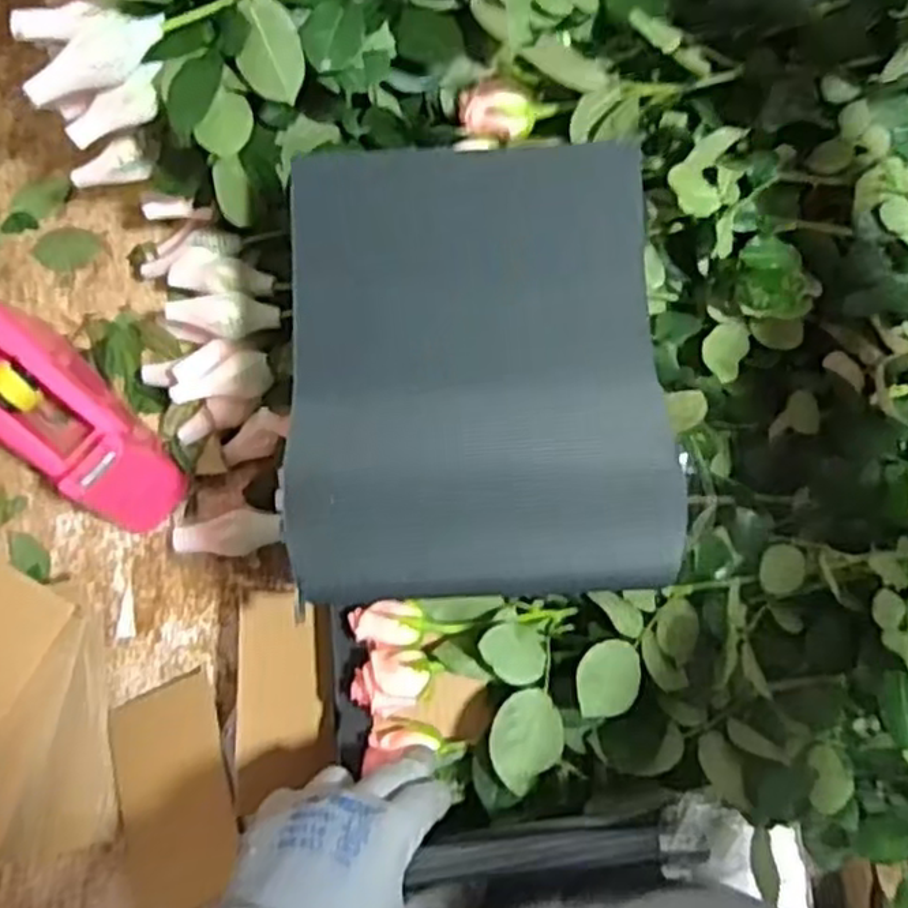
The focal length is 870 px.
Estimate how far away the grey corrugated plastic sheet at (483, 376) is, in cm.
49.5
